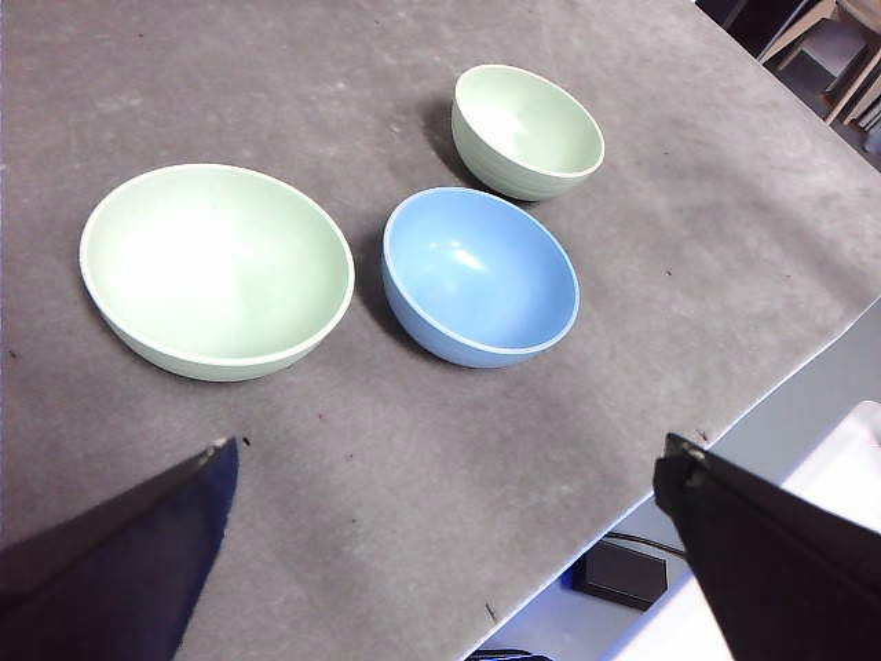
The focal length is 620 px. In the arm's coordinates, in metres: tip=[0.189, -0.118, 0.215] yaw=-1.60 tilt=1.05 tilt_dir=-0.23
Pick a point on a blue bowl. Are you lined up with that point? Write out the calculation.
Blue bowl: at (478, 276)
Where the gripper would land, going straight down: (304, 657)
Error right in the image: about 0.090 m
Error up in the image: about 0.255 m
Image right, in the arm's axes = (cos(yaw), sin(yaw)) = (cos(-1.60), sin(-1.60)) = (-0.029, -1.000)
Image up, in the arm's axes = (-sin(yaw), cos(yaw)) = (1.000, -0.029)
Move = error right * image right + error up * image up = 0.090 * (-0.029, -1.000) + 0.255 * (1.000, -0.029) = (0.252, -0.097) m
Goal = tip + move = (0.189, -0.118) + (0.252, -0.097) = (0.441, -0.215) m
Length of the move = sqrt(0.252^2 + (-0.097)^2) = 0.270 m
Lined up (within 0.02 m)? 0.270 >= 0.02, so no
